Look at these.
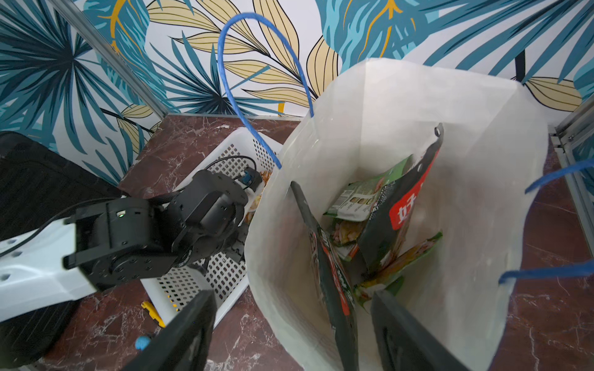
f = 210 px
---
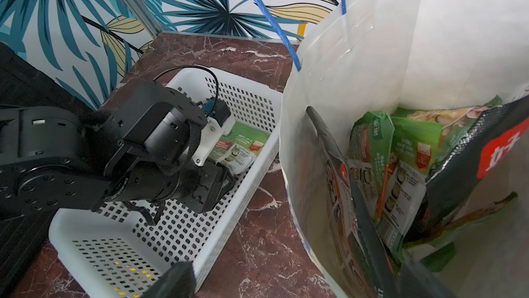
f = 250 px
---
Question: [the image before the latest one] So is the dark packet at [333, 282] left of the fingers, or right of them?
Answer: right

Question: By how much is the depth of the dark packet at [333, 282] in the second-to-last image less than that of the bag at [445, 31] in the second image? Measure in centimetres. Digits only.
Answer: 10.7

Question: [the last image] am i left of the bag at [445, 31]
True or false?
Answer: true

